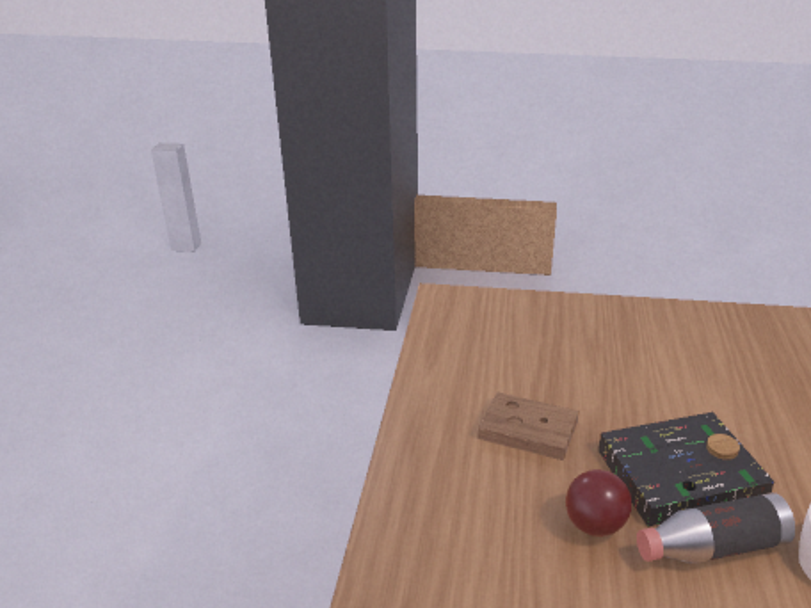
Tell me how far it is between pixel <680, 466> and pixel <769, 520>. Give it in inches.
4
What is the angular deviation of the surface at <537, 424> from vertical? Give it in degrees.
88
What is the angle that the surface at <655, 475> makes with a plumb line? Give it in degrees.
90
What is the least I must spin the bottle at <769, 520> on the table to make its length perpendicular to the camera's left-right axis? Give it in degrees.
79
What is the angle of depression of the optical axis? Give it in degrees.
31
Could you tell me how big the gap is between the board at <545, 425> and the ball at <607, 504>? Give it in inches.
3
